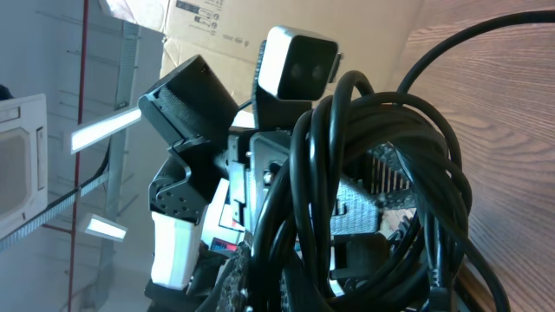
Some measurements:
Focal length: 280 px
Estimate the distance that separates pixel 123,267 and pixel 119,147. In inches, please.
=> 69.2 in
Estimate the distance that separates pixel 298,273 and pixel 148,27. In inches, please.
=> 37.4 in
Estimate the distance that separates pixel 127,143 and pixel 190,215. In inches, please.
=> 130.6 in
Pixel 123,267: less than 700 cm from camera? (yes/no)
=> yes
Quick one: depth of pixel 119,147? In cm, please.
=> 309.1 cm
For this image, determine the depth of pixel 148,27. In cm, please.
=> 83.7 cm
